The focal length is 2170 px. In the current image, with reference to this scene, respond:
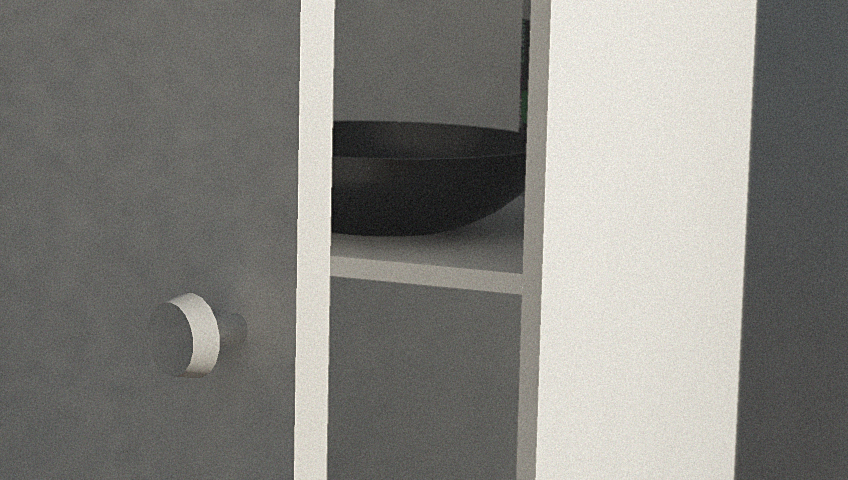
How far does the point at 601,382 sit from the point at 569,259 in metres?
0.07

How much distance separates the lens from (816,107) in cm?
202.9

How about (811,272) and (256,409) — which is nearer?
(256,409)

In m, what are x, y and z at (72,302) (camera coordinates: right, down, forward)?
(-0.126, 0.022, 0.781)

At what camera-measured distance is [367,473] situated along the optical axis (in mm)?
1185

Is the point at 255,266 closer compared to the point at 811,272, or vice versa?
the point at 255,266

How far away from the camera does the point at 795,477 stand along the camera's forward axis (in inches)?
82.23

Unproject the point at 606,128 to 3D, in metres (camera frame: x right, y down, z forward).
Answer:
(0.072, -0.044, 0.860)

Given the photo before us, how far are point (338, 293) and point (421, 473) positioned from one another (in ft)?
0.35

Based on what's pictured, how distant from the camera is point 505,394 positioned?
1.15 meters

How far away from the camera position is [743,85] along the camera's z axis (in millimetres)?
1057

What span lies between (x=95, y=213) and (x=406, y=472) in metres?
0.44

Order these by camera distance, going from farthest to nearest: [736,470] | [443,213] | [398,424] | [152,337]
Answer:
[736,470]
[398,424]
[443,213]
[152,337]

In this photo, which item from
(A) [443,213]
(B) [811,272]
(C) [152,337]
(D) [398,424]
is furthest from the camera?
(B) [811,272]

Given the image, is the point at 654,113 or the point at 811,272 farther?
the point at 811,272

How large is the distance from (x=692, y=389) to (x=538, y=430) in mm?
218

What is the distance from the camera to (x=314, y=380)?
702 millimetres

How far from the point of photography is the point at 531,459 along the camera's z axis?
0.81 m

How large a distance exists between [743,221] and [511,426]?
0.558 feet

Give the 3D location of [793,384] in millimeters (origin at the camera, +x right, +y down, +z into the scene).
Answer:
(355, 139, 2088)

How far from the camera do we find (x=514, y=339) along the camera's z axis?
1.14 metres

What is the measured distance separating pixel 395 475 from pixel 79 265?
1.422 ft

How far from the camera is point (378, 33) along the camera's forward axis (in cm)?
114.6
